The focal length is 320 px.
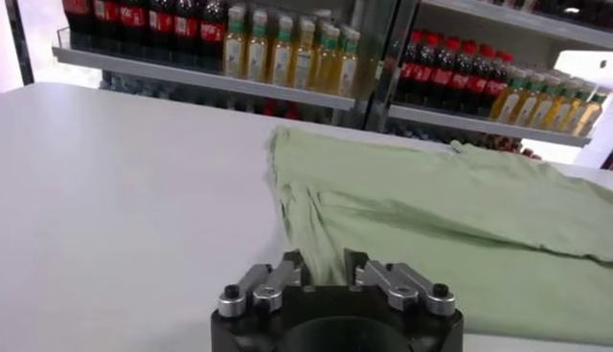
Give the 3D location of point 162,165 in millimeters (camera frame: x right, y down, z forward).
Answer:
(-144, -15, 315)

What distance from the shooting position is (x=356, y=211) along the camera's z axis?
12.06 inches

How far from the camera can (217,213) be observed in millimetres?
269

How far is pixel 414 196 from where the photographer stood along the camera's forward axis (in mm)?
352

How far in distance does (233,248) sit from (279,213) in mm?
61

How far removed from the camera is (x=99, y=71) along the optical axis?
1.315 metres

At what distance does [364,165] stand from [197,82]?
2.430ft

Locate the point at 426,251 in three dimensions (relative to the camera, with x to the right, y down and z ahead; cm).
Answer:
(10.7, 6.3, 28.2)

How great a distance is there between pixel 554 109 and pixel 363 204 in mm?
1251

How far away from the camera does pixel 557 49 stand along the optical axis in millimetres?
1409

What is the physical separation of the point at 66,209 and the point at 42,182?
48mm

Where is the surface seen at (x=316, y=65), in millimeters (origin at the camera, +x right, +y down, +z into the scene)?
(31, -367, 1003)

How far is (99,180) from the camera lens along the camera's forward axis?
274mm

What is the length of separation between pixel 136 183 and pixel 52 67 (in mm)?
1569

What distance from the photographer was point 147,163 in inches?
12.40

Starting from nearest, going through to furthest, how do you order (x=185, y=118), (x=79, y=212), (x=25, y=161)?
(x=79, y=212) < (x=25, y=161) < (x=185, y=118)

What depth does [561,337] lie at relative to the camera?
0.220 metres

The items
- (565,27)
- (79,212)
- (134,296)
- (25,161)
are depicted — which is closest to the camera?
(134,296)

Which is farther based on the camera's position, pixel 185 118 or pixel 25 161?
pixel 185 118

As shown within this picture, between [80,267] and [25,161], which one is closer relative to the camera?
[80,267]

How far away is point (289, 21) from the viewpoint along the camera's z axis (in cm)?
94.9

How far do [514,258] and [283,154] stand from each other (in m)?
0.262
